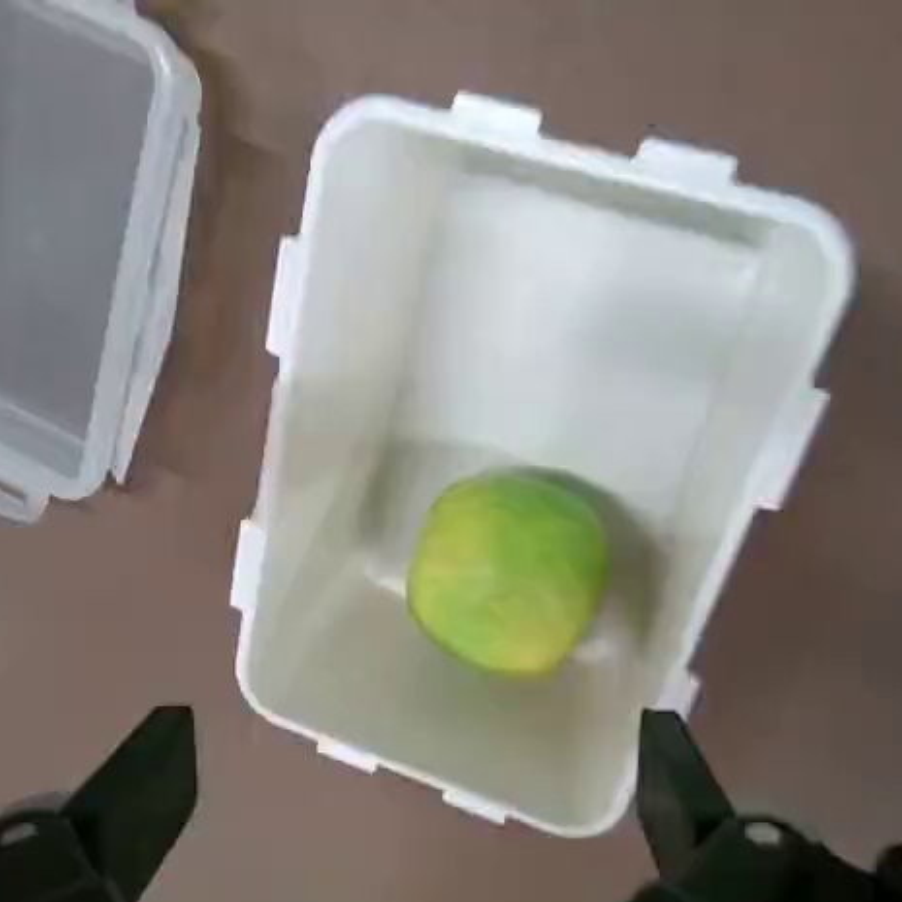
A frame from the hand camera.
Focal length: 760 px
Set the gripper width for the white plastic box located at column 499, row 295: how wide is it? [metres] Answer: 0.150
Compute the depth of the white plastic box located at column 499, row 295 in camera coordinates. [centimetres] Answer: 31.3
